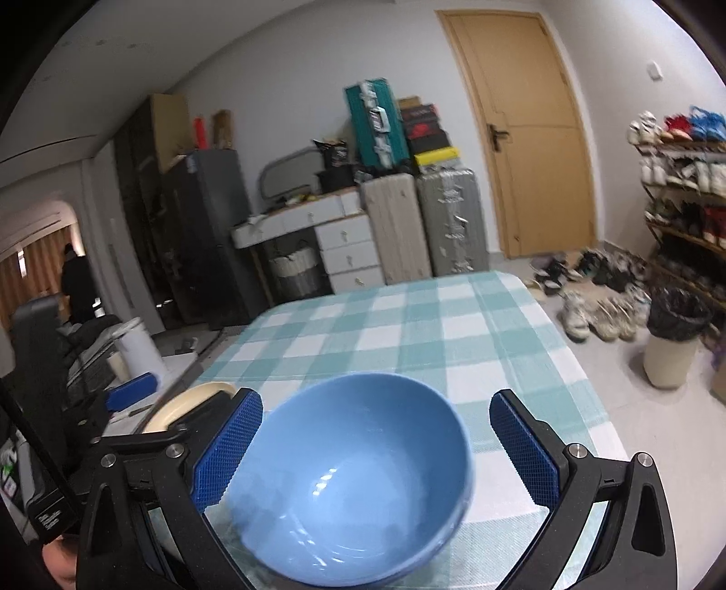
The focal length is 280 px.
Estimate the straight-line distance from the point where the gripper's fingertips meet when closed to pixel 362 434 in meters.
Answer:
0.13

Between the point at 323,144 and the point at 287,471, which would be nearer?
the point at 287,471

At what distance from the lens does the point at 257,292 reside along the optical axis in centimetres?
208.5

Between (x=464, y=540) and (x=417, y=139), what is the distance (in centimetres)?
176.7

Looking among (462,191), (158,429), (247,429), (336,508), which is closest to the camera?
(247,429)

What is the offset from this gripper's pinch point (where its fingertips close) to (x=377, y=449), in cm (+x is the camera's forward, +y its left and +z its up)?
(10.1, 0.0, -8.5)

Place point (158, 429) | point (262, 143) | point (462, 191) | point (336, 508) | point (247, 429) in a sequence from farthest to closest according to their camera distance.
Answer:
point (262, 143) > point (462, 191) > point (158, 429) > point (336, 508) > point (247, 429)

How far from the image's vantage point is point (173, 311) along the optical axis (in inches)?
87.70

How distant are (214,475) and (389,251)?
1627 mm

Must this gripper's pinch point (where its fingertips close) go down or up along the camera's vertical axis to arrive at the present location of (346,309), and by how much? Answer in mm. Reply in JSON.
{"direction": "up", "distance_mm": 48}

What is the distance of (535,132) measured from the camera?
148.6 cm

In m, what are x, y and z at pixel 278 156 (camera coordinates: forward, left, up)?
(1.871, 0.778, 1.268)

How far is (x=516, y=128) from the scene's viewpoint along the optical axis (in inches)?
59.44

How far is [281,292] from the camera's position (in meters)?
1.99

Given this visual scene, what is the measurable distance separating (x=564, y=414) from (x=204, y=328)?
8.597 feet

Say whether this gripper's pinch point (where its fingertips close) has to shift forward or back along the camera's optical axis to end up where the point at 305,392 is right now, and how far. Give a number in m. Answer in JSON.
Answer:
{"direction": "forward", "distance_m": 0.095}

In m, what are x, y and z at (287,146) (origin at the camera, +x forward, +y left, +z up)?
(1.828, 0.691, 1.324)

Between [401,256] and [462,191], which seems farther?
[401,256]

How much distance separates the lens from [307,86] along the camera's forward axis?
1.58 m

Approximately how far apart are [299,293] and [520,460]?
188.8 centimetres

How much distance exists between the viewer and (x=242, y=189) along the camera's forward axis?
1.97 meters

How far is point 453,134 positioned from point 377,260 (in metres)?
1.10

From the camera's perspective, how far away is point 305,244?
2.15m

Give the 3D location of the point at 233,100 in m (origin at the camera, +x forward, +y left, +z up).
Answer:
(1.656, 1.254, 1.884)

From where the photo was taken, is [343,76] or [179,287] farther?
[179,287]

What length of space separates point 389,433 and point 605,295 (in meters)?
1.57

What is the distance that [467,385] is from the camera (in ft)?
1.08
